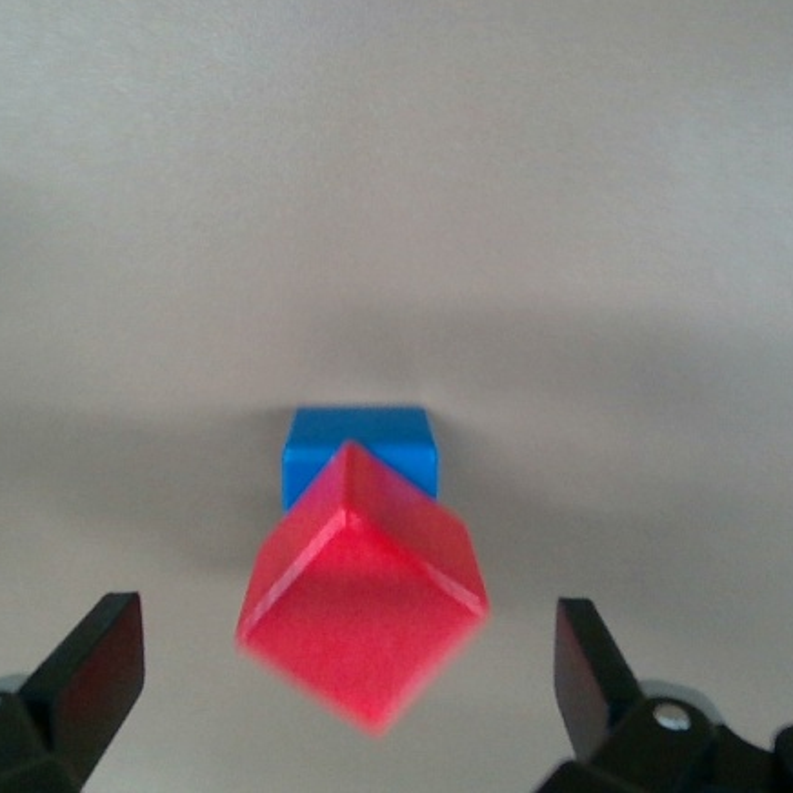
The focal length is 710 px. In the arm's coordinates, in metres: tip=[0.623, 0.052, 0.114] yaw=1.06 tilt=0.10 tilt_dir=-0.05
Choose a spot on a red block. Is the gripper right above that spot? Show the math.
Red block: at (364, 608)
Spot straight below the gripper: (357, 581)
Offset right in the picture ~ 0.002 m
Offset up in the picture ~ -0.008 m
Picture right, in the arm's axes = (cos(yaw), sin(yaw)) = (cos(1.06), sin(1.06)) = (0.489, 0.872)
Picture up, in the arm's axes = (-sin(yaw), cos(yaw)) = (-0.872, 0.489)
Move = offset right * picture right + offset up * picture up = 0.002 * (0.489, 0.872) + (-0.008) * (-0.872, 0.489) = (0.008, -0.002) m
New position = tip + move = (0.623, 0.052) + (0.008, -0.002) = (0.631, 0.050) m
Distance to move = sqrt(0.008**2 + (-0.002)**2) = 0.008 m
Lined up (within 0.02 m)? 0.008 < 0.02, so yes
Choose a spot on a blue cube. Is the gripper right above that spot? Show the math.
Blue cube: at (359, 422)
Spot straight below the gripper: (357, 581)
Offset right in the picture ~ 0.001 m
Offset up in the picture ~ 0.019 m
Picture right, in the arm's axes = (cos(yaw), sin(yaw)) = (cos(1.06), sin(1.06)) = (0.489, 0.872)
Picture up, in the arm's axes = (-sin(yaw), cos(yaw)) = (-0.872, 0.489)
Move = offset right * picture right + offset up * picture up = 0.001 * (0.489, 0.872) + 0.019 * (-0.872, 0.489) = (-0.016, 0.010) m
New position = tip + move = (0.623, 0.052) + (-0.016, 0.010) = (0.607, 0.062) m
Distance to move = sqrt((-0.016)**2 + 0.010**2) = 0.019 m
Lined up (within 0.02 m)? 0.019 < 0.02, so yes
